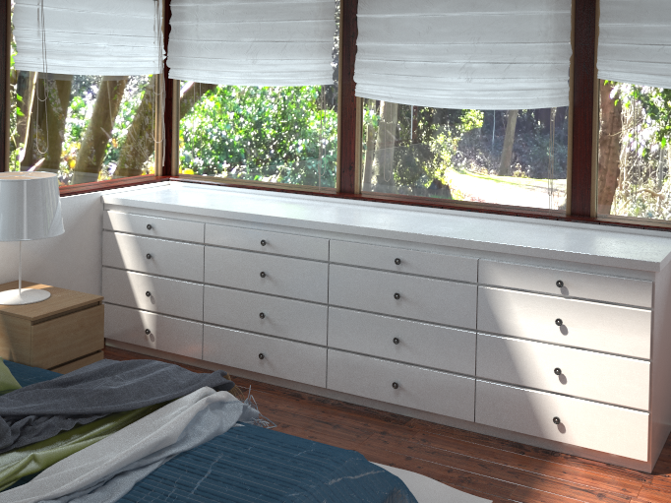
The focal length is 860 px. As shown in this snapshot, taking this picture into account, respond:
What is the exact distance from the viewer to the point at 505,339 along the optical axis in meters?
3.93

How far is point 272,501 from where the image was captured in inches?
112

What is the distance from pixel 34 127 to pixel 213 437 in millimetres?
2314

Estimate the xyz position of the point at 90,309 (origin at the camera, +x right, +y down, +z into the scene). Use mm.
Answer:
(-1167, 264, 4232)

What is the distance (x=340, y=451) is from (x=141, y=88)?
304cm

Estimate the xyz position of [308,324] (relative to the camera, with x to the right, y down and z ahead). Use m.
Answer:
(-0.13, 0.35, 4.45)

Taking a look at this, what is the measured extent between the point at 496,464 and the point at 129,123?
9.82 ft

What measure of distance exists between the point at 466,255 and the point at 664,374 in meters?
0.99

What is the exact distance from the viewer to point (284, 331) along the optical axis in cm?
453

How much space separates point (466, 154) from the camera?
15.2 ft

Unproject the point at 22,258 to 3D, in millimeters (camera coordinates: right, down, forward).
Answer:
(-1645, 27, 4626)

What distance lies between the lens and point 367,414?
4.30 meters

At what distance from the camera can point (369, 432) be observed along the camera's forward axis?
4104mm

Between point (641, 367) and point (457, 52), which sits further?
point (457, 52)

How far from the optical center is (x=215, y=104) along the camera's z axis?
213 inches

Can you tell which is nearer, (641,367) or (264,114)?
(641,367)

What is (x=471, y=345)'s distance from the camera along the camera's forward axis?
4.01 metres

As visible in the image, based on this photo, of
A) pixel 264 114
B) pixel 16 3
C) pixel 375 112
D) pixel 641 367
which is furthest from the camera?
pixel 264 114

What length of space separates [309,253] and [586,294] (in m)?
1.38

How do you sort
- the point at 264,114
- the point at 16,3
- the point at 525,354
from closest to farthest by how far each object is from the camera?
the point at 525,354
the point at 16,3
the point at 264,114

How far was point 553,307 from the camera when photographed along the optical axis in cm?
379

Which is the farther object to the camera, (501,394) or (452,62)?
(452,62)

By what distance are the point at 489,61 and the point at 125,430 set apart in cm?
250
